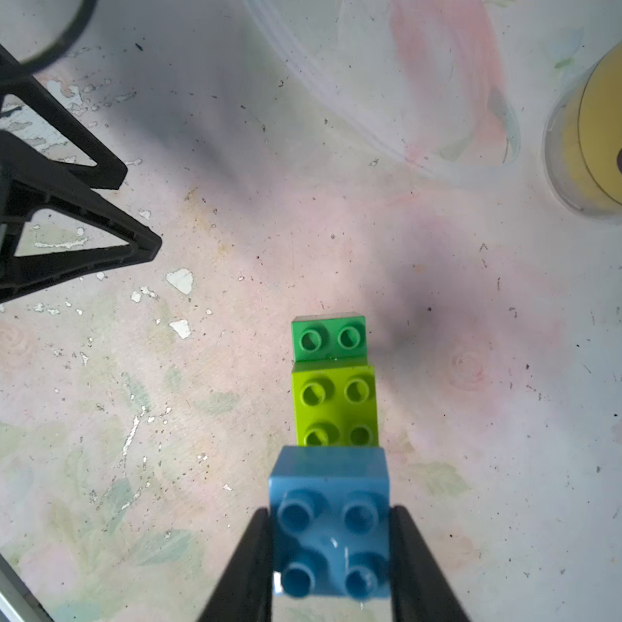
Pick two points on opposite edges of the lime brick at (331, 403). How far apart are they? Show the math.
Physical span ≈ 3.1 cm
Edge pixels: (294, 406), (376, 400)
Apparent span = √((376 − 294)² + (406 − 400)²) = 82 px
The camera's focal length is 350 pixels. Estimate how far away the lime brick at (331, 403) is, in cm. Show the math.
Distance from the camera = focal length × physical span / apparent span = 350 × 3.1 / 82 = 13.2 cm
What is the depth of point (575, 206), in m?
0.279
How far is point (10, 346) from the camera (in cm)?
28.0
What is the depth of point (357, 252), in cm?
28.7
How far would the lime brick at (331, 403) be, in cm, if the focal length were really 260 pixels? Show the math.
Distance from the camera = focal length × physical span / apparent span = 260 × 3.1 / 82 = 9.8 cm
